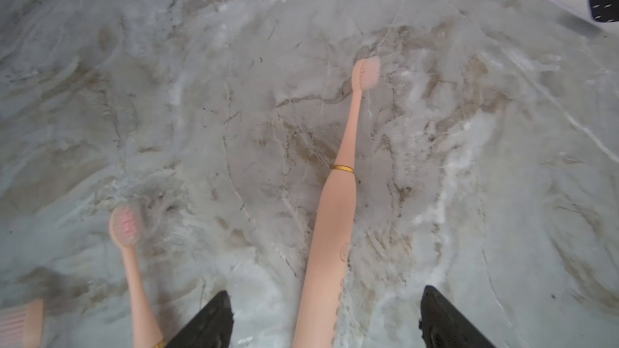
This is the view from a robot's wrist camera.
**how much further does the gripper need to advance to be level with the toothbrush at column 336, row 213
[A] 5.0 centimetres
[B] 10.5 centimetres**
[A]

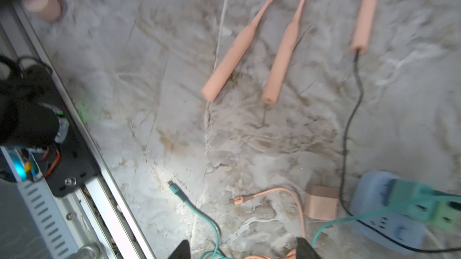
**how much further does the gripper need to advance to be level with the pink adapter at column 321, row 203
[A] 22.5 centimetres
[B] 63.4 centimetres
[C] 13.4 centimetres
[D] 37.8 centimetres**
[C]

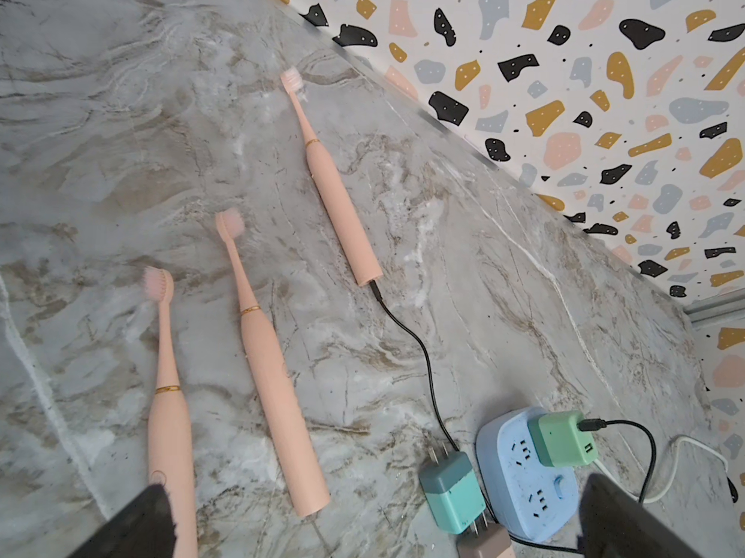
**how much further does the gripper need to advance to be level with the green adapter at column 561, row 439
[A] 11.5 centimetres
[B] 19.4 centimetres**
[B]

